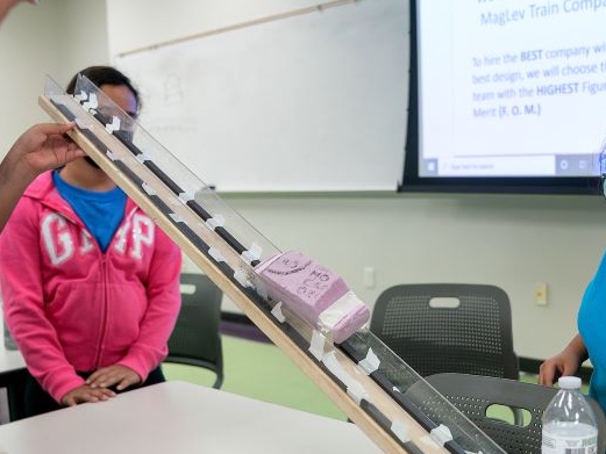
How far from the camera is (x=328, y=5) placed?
4.94m

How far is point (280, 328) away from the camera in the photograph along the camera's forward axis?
1.17 m

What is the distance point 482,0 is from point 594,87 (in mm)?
752

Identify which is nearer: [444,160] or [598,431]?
[598,431]

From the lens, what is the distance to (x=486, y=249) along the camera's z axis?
171 inches

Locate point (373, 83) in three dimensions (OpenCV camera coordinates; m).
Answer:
(0.43, -0.88, 4.73)

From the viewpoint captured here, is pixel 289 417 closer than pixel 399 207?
Yes

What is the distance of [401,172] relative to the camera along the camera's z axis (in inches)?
182

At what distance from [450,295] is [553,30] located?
1.98 metres

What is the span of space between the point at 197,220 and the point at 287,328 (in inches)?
11.7

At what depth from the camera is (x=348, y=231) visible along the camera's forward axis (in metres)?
5.12

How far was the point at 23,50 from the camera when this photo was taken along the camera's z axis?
25.9 ft

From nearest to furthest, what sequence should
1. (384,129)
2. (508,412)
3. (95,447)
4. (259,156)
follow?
(95,447) < (508,412) < (384,129) < (259,156)

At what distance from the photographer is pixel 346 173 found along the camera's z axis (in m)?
4.99

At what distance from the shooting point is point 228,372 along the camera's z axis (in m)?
4.64

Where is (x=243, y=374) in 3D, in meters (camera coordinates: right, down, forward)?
(-0.36, 0.89, 4.56)

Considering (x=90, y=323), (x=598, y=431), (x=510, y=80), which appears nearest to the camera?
(x=598, y=431)

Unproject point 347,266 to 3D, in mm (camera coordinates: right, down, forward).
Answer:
(300, 272, 5174)

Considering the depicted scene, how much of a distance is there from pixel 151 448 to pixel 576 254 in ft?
9.83

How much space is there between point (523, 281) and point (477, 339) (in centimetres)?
215

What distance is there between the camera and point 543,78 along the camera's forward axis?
3731 mm

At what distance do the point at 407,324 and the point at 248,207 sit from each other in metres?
3.68

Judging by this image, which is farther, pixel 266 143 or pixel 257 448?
pixel 266 143
